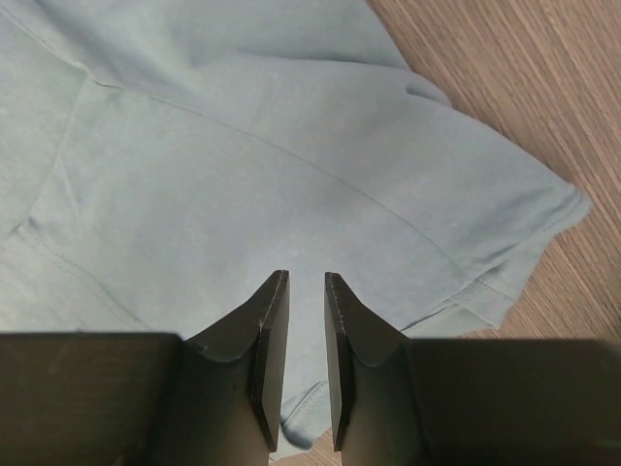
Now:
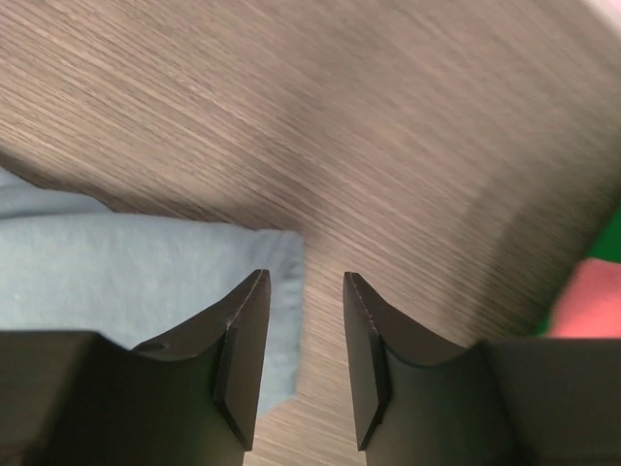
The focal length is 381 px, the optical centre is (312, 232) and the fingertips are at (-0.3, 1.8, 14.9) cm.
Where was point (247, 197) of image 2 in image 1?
[541, 132]
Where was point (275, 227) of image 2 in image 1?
[547, 166]
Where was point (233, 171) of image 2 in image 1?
[543, 105]
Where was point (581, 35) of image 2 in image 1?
out of view
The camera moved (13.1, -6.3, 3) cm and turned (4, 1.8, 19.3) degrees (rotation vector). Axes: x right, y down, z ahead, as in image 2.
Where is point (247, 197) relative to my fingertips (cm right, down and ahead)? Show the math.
In image 1: (541, 132)
Lens distortion: small
Without the rotation = (541, 132) rotated by (-4, -1.8, -19.3) degrees = (481, 96)
Shift in x = 481 − 247 = 234 px
Pixels from centre = 481 − 312 = 169 px
Depth = (focal length × move right − pixels from centre × move ahead) / shift = (381 × 13.1 − 169 × 3) / 234 = (4991.1 − 507) / 234 = 4484.1 / 234 = 19.2 cm
Right of the camera = (x − centre x) × depth / focal length = (247 − 312) × 19.2 / 381 = -3.3 cm
Down from the camera = (y − centre y) × depth / focal length = (197 − 232) × 19.2 / 381 = -1.8 cm
Offset = (right, down, depth) − fingertips = (-3.3, -1.8, 19.2) − (-0.3, 1.8, 14.9) = (-3.0, -3.6, 4.3) cm
Would closing now pinch that exact spot? no
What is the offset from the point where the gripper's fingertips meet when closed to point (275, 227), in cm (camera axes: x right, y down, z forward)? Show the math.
In image 1: (547, 166)
Lens distortion: small
Without the rotation = (547, 166) rotated by (-4, -1.8, -19.3) degrees = (498, 124)
Shift in x = 498 − 275 = 223 px
Pixels from centre = 498 − 312 = 186 px
Depth = (focal length × move right − pixels from centre × move ahead) / shift = (381 × 13.1 − 186 × 3) / 223 = (4991.1 − 558) / 223 = 4433.1 / 223 = 19.9 cm
Right of the camera = (x − centre x) × depth / focal length = (275 − 312) × 19.9 / 381 = -1.9 cm
Down from the camera = (y − centre y) × depth / focal length = (227 − 232) × 19.9 / 381 = -0.3 cm
Offset = (right, down, depth) − fingertips = (-1.9, -0.3, 19.9) − (-0.3, 1.8, 14.9) = (-1.6, -2.1, 5.0) cm
Would closing now pinch that exact spot? no
